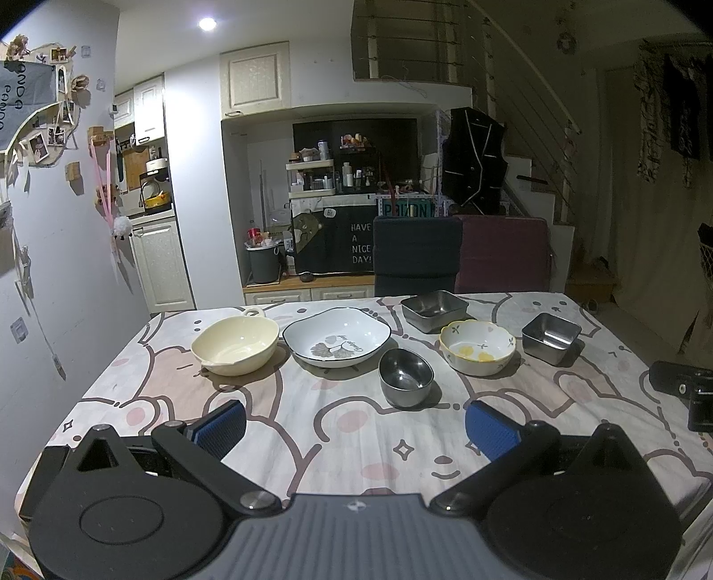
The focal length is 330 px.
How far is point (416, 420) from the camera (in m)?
0.48
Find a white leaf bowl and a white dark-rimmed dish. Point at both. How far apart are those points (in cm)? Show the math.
White leaf bowl: at (476, 347), depth ≈ 62.5 cm
White dark-rimmed dish: at (338, 337), depth ≈ 69.7 cm
Gap across the image ≈ 27.5 cm
Depth gap = 69.7 - 62.5 = 7.2 cm
Straight-line distance = sqrt(gap across the image^2 + depth gap^2) = sqrt(27.5^2 + 7.2^2) = 28.4 cm
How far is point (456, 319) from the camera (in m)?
0.71
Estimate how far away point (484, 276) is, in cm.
209.2
